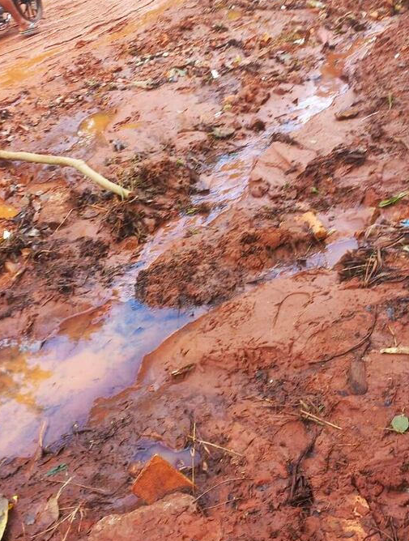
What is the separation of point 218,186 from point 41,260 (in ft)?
4.12

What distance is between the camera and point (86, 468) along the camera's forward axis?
2414 mm

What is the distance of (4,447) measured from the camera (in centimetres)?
265

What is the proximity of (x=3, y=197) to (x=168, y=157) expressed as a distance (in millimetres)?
1191

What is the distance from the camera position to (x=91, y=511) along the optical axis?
87.7 inches

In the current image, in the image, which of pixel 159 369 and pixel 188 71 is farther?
pixel 188 71

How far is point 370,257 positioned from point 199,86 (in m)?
2.73

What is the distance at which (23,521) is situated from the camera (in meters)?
2.26

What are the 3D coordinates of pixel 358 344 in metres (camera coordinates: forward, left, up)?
(2.56, -0.66, -0.31)

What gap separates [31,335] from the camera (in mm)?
3134

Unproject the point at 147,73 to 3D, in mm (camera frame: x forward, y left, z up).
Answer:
(5367, 528, 1834)

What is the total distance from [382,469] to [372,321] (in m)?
0.74

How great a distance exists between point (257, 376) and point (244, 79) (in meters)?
3.23

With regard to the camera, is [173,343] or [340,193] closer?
[173,343]

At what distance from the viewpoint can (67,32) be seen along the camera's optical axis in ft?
21.5

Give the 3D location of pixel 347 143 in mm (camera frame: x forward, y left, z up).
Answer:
(4020, -989, 875)

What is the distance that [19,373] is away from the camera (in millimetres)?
2981

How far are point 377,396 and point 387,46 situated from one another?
379 centimetres

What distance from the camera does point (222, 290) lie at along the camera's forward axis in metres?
3.14

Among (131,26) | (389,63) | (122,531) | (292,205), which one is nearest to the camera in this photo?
(122,531)

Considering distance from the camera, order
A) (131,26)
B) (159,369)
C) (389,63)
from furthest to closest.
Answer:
(131,26)
(389,63)
(159,369)

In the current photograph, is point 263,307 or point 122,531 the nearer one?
point 122,531

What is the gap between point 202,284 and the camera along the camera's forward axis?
319cm
